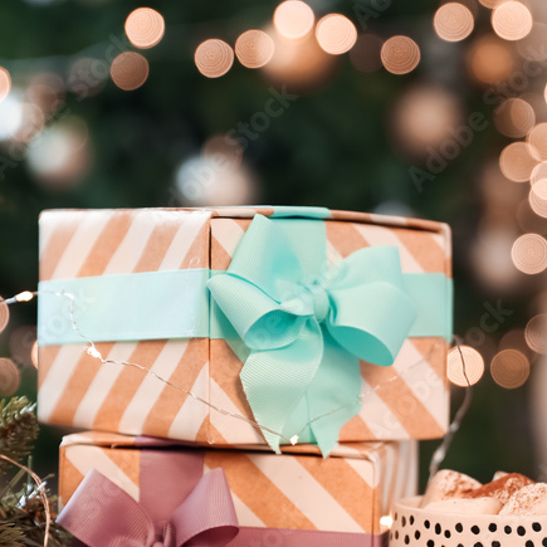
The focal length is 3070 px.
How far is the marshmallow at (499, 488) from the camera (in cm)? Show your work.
Edge pixels: (467, 495), (533, 483)
Actual size ~ 2.7 cm
Apparent size = sqrt((533 - 467)**2 + (495 - 483)**2) = 67 px
Distance from the camera = focal length * actual size / apparent size = 3070 * 2.7 / 67 = 123.7 cm
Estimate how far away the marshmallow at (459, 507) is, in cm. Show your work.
Edge pixels: (425, 507), (502, 506)
Actual size ~ 3.0 cm
Apparent size = sqrt((502 - 425)**2 + (507 - 506)**2) = 77 px
Distance from the camera = focal length * actual size / apparent size = 3070 * 3.0 / 77 = 119.6 cm
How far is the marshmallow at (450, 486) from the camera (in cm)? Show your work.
Edge pixels: (421, 501), (481, 483)
Actual size ~ 2.5 cm
Apparent size = sqrt((481 - 421)**2 + (501 - 483)**2) = 63 px
Distance from the camera = focal length * actual size / apparent size = 3070 * 2.5 / 63 = 121.8 cm
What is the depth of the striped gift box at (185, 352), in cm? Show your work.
Edge pixels: (39, 321), (452, 331)
Actual size ~ 16.5 cm
Apparent size = sqrt((452 - 39)**2 + (331 - 321)**2) = 413 px
Distance from the camera = focal length * actual size / apparent size = 3070 * 16.5 / 413 = 122.7 cm
